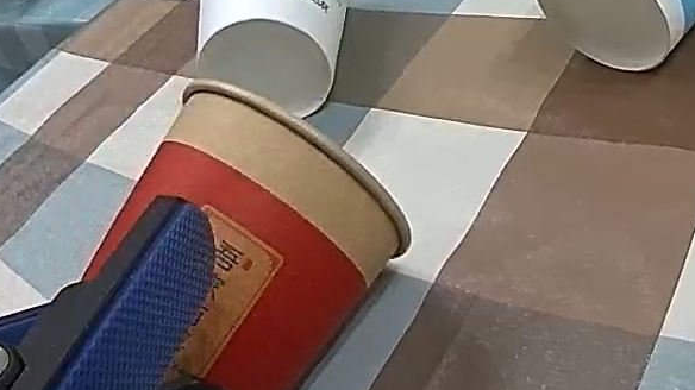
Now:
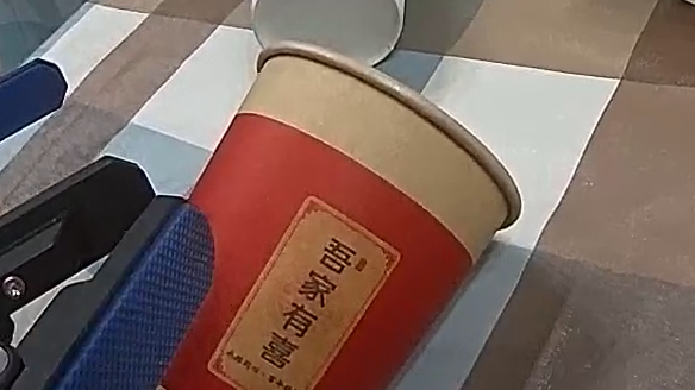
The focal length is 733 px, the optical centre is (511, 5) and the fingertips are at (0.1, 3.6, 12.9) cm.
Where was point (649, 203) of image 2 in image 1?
[544, 244]
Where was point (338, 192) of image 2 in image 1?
[246, 214]
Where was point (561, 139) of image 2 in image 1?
[468, 185]
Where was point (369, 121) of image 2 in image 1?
[274, 152]
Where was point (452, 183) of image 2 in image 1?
[348, 212]
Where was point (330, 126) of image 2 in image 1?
[240, 155]
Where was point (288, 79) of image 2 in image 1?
[206, 112]
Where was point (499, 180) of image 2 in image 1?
[390, 211]
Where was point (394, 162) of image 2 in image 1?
[295, 190]
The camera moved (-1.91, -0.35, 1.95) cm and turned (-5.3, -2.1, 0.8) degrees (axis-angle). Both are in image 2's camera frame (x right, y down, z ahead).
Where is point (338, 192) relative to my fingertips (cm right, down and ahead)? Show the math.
In image 1: (246, 214)
Lens distortion: too large to triangulate
Depth ≈ 13.6 cm
Right of the camera ≈ -3.4 cm
Down from the camera ≈ 3.6 cm
Offset = (right, down, depth) - fingertips = (-3.4, 3.6, 13.6) - (0.1, 3.6, 12.9) = (-3.5, 0.0, 0.7) cm
Between the fingers? maybe
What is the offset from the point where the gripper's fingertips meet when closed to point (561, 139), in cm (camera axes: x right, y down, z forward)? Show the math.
In image 1: (468, 185)
Lens distortion: small
Corrected for the turn = (468, 185) rotated by (5.3, 2.1, -0.8) degrees = (497, 115)
Disparity in x = 497 - 561 = -64 px
Pixels from centre = 497 - 511 = -14 px
Depth = (focal length · move right - pixels from centre · move ahead) / disparity = (733 · (-1.91) - (-14) · 1.95) / (-64) = (-1400.03 - (-27.3)) / (-64) = -1372.73 / (-64) = 21.4 cm
Right of the camera = (x - centre x) · depth / focal length = (561 - 511) · 21.4 / 733 = 1.5 cm
Down from the camera = (y - centre y) · depth / focal length = (139 - 5) · 21.4 / 733 = 3.9 cm
Offset = (right, down, depth) - fingertips = (1.5, 3.9, 21.4) - (0.1, 3.6, 12.9) = (1.4, 0.3, 8.5) cm
Between the fingers? no
